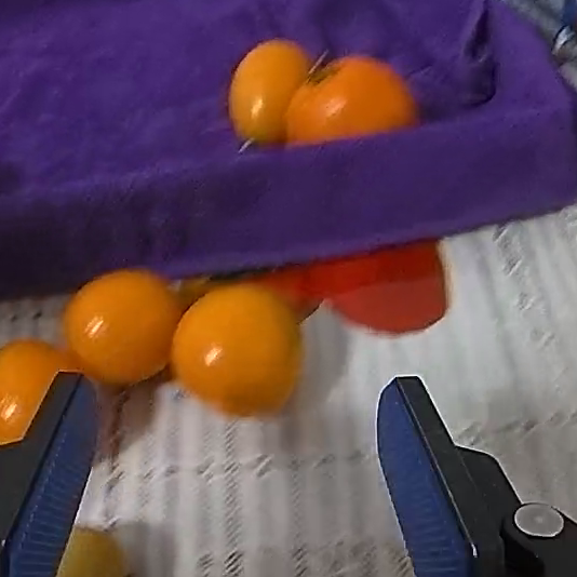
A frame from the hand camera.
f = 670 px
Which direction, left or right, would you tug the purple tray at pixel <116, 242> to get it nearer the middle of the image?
Right.
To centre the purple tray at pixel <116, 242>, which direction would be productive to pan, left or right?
Left.
